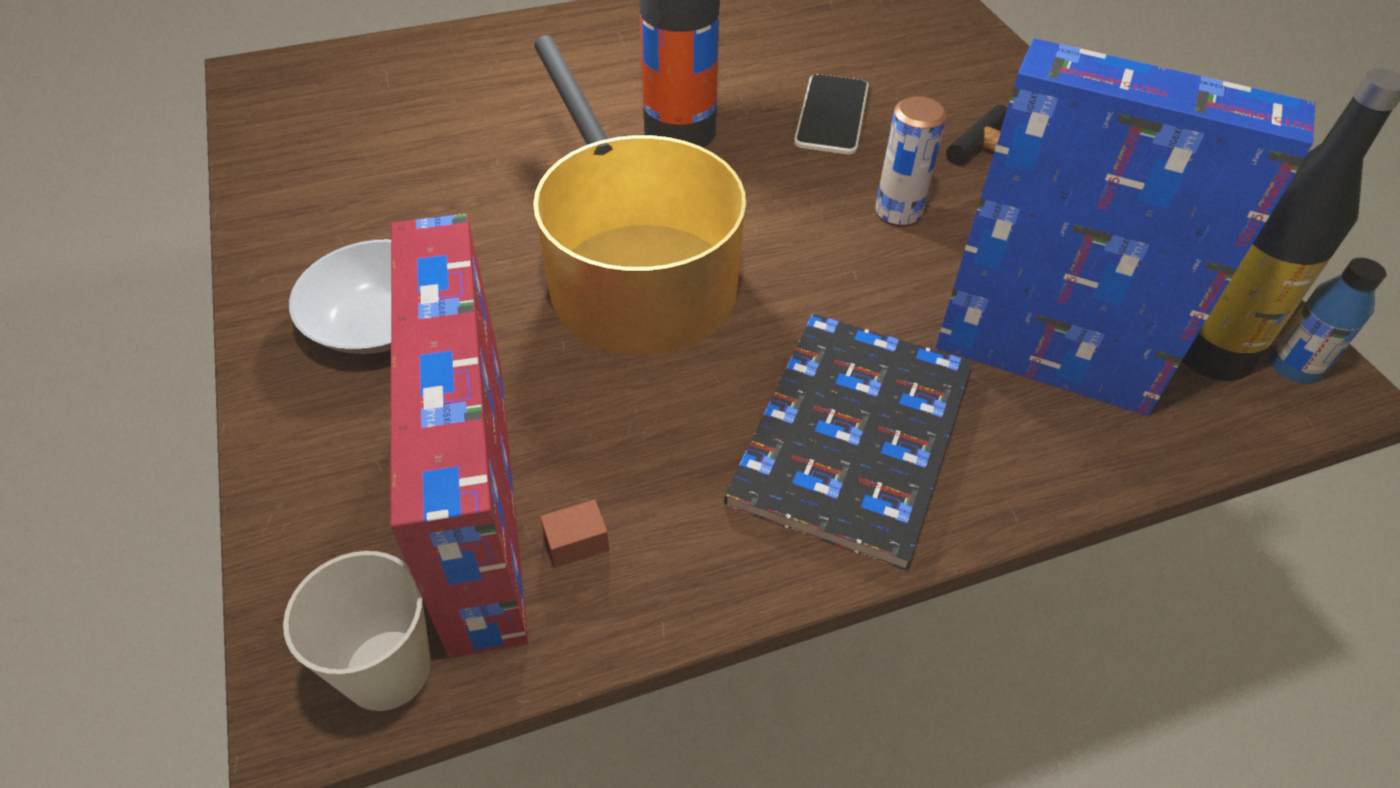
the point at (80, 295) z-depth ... 203.1 centimetres
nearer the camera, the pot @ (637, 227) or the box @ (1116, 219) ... the box
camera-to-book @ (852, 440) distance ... 83.8 centimetres
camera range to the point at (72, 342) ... 194.3 centimetres
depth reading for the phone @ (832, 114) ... 117.4 centimetres
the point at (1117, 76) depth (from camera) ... 70.0 centimetres
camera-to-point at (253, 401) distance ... 87.7 centimetres
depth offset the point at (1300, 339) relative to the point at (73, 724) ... -55.5 centimetres
